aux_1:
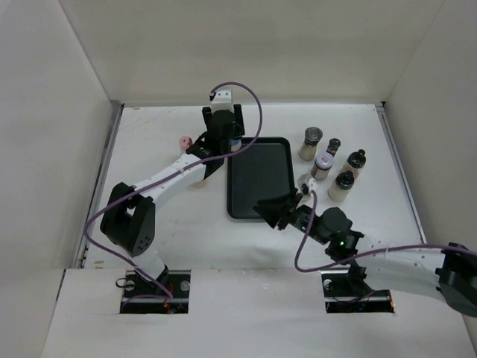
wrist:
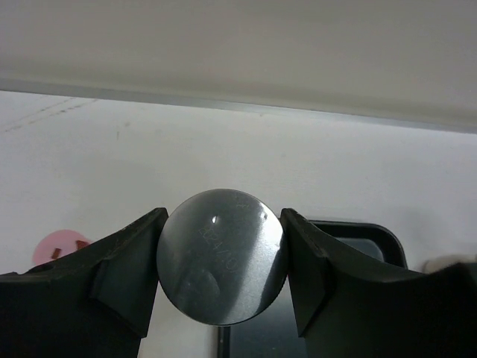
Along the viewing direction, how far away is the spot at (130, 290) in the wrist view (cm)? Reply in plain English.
The spot at (130, 290) in the wrist view sits 10 centimetres from the camera.

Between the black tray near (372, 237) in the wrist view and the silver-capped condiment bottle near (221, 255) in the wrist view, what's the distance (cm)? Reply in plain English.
Measured in 3D, the distance from the black tray near (372, 237) in the wrist view to the silver-capped condiment bottle near (221, 255) in the wrist view is 34 centimetres.

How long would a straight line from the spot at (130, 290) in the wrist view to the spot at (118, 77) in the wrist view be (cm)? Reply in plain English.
The spot at (130, 290) in the wrist view and the spot at (118, 77) in the wrist view sit about 44 centimetres from each other.

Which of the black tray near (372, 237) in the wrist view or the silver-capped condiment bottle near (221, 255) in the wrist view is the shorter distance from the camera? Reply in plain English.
Comparing the black tray near (372, 237) in the wrist view with the silver-capped condiment bottle near (221, 255) in the wrist view, the nearer to the camera is the silver-capped condiment bottle.

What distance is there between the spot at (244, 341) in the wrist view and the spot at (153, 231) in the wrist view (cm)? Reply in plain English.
The estimated distance from the spot at (153, 231) in the wrist view to the spot at (244, 341) in the wrist view is 27 centimetres.

